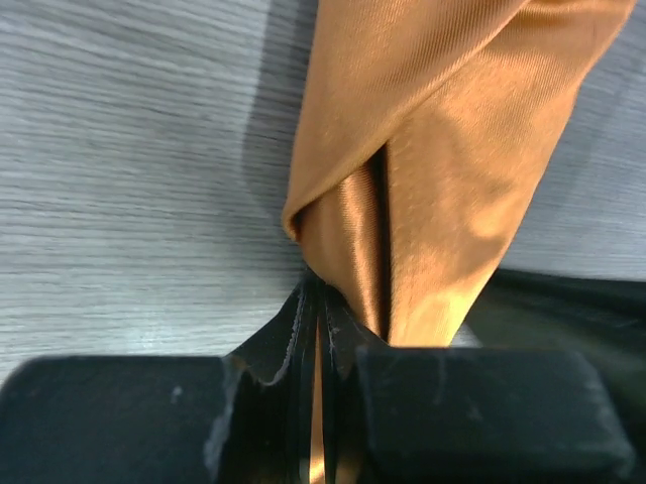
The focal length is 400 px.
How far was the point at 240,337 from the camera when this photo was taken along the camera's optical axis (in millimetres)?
154

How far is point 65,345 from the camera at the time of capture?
0.128 metres

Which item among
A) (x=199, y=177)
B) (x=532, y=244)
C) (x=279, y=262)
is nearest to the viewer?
(x=199, y=177)

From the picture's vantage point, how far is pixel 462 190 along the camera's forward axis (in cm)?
12.4

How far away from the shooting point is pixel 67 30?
0.085 m

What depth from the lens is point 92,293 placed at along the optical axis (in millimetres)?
122

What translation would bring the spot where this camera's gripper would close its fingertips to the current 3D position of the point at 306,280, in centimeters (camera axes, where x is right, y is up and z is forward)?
(-0.3, 0.5, -0.4)

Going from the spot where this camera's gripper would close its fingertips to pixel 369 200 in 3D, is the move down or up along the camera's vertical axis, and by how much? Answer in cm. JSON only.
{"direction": "up", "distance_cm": 3.1}

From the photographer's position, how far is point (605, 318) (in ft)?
0.420

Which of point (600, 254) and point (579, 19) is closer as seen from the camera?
point (579, 19)

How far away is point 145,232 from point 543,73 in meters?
0.131

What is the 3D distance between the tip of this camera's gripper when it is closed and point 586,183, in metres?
0.132

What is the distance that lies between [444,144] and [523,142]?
3.2 cm

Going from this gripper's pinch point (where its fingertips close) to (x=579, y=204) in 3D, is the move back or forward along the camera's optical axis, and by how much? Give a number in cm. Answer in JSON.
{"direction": "forward", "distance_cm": 3.3}

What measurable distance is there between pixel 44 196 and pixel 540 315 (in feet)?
0.500

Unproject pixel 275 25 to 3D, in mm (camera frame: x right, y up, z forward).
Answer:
(-12, 55, 98)

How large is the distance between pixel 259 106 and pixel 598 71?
125mm

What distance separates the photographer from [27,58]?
0.085m

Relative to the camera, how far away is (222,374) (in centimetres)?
3.5

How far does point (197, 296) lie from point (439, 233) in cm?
8.3

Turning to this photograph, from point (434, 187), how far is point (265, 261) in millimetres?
61

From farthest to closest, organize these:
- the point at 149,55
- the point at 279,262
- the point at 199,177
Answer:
the point at 279,262 → the point at 199,177 → the point at 149,55

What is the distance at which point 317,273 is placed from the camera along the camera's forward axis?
13.3 centimetres

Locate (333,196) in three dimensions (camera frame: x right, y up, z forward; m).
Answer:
(0.003, 0.013, 0.110)

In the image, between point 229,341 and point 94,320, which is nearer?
point 94,320

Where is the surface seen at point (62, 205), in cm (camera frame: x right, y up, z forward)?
(-6.9, 1.0, 10.4)
